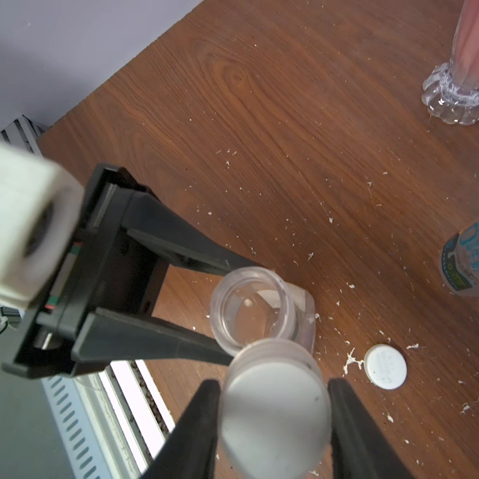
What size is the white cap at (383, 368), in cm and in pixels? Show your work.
Actual size ~ 3.9 cm
Edges: (376, 384), (394, 348)
Size in pixels = sqrt((394 - 376)**2 + (384 - 348)**2) = 40 px
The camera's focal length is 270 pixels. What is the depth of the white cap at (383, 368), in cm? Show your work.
Depth = focal length * actual size / size in pixels = 270 * 3.9 / 40 = 26.3 cm
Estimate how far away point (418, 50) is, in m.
0.398
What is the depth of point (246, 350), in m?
0.107
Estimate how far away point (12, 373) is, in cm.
11.7
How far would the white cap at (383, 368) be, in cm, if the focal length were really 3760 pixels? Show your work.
Depth = focal length * actual size / size in pixels = 3760 * 3.9 / 40 = 366.6 cm
